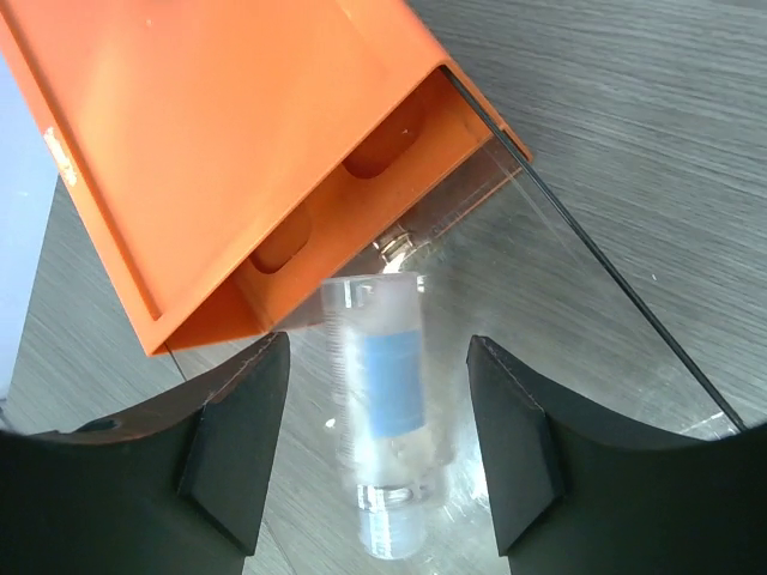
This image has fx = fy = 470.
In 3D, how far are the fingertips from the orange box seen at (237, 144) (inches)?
Close to 3.5 inches.
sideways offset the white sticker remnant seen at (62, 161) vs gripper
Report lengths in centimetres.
It comes to 14.6 centimetres to the left.
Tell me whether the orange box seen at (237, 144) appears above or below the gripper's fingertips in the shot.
The orange box seen at (237, 144) appears above the gripper's fingertips in the shot.
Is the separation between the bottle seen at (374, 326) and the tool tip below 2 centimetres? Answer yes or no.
No.
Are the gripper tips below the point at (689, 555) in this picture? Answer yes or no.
No.
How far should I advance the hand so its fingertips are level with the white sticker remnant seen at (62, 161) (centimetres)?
9.8 centimetres in the pointing direction.
